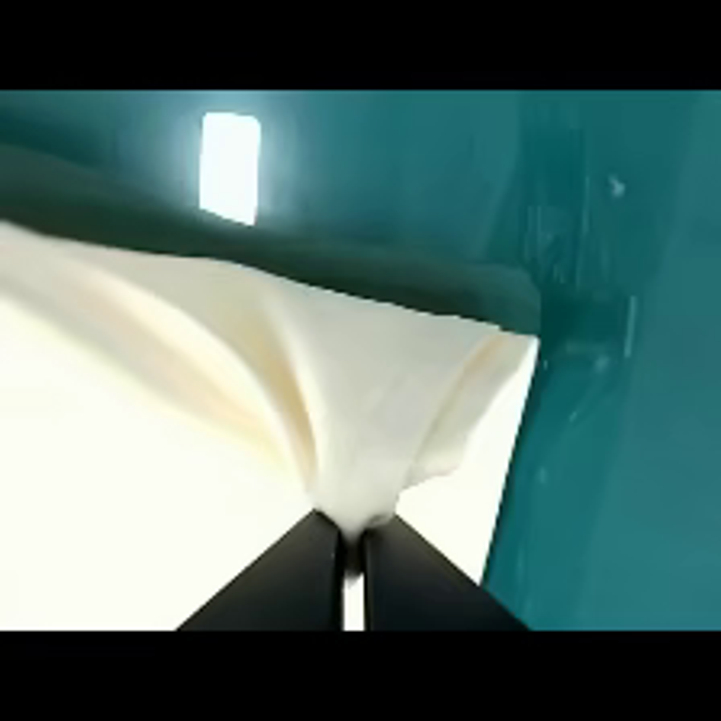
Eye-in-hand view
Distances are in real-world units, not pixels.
**Could you work out the distance between the spot at (439, 600) and the spot at (416, 590)?**
0.5 cm

**Could you work out the distance between the spot at (413, 561) and the spot at (336, 532)?**
2.1 cm

**Could you work out the distance between the spot at (387, 513) and the spot at (352, 552)?**
1.1 cm

**Give the depth of the spot at (416, 590) relative to the camera.**
11.6 cm

**Nearer to camera: the spot at (355, 545), or the spot at (413, 561)?**
The spot at (413, 561)

**What's farther from the viewpoint: the spot at (439, 600) or the spot at (336, 532)?**
The spot at (336, 532)

**From the camera, how far is the spot at (352, 552)?**
15.1 cm

